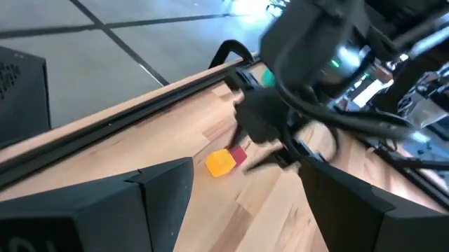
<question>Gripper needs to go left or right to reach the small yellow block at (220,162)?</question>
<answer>left</answer>
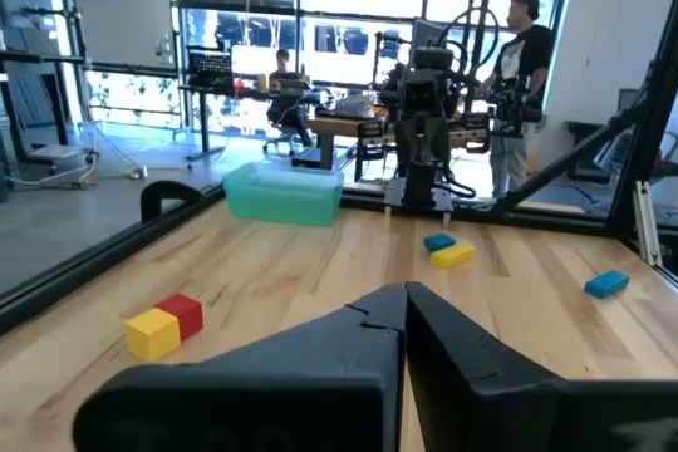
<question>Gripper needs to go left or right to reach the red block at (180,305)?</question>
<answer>left</answer>
